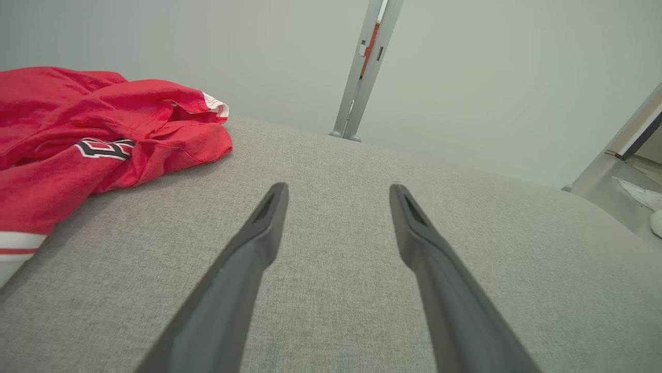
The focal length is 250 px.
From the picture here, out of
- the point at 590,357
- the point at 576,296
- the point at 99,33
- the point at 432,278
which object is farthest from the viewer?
the point at 99,33

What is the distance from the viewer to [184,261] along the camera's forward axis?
192 mm

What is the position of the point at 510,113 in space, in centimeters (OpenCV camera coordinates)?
(57.9, -21.0, 80.4)

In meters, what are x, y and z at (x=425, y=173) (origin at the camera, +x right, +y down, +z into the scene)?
(0.152, -0.007, 0.408)

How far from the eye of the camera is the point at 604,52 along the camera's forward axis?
0.711 metres

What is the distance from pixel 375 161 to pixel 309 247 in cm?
21.2

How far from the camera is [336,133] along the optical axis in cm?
79.1

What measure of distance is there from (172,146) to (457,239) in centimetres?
31.7

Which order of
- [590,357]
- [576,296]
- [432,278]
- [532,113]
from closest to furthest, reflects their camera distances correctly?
[432,278] < [590,357] < [576,296] < [532,113]

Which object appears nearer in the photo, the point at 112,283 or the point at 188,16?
the point at 112,283

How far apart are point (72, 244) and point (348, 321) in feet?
0.709

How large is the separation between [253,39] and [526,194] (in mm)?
696

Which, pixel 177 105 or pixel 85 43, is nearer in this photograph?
pixel 177 105

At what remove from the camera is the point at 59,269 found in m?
0.164

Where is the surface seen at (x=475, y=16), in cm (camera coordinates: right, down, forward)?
(37.2, -41.8, 64.0)

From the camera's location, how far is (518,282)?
263 mm

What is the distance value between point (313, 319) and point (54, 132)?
0.888 feet

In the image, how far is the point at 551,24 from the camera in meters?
0.661

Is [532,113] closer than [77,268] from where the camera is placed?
No

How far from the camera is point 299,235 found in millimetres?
239

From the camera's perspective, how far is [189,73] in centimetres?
65.8

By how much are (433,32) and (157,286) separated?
30.27 inches

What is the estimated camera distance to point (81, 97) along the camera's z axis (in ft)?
0.746
